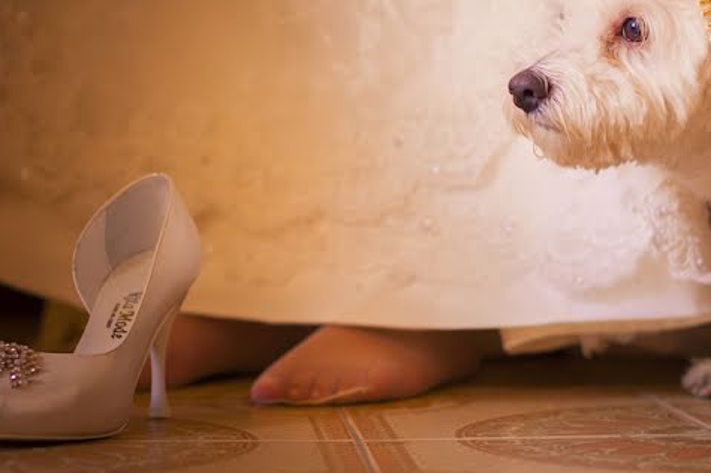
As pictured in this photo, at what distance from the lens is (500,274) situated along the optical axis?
1.29m

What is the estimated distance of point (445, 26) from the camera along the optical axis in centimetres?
130

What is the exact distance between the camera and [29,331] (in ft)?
6.40

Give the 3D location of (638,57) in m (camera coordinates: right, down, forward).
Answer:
(0.26, -0.17, 1.13)

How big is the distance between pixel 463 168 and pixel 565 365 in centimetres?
38

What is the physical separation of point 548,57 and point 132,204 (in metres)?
0.43

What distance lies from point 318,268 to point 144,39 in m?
0.33

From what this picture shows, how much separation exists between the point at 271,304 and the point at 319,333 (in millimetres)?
63

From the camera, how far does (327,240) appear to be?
1.34 metres

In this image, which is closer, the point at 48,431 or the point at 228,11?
the point at 48,431

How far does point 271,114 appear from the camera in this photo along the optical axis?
136 centimetres

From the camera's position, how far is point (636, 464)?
99cm

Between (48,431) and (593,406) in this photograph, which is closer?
(48,431)

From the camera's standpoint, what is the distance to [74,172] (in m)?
1.40

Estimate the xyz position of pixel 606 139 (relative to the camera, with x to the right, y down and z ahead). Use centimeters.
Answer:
(23, -9, 112)

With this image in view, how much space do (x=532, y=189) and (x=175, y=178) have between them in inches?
16.1

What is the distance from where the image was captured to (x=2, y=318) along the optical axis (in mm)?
2125

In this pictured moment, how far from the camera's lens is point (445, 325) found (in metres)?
1.31

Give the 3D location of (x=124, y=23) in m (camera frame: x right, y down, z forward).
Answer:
(-0.27, -0.25, 1.39)

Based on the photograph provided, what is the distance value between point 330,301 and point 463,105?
0.26 m
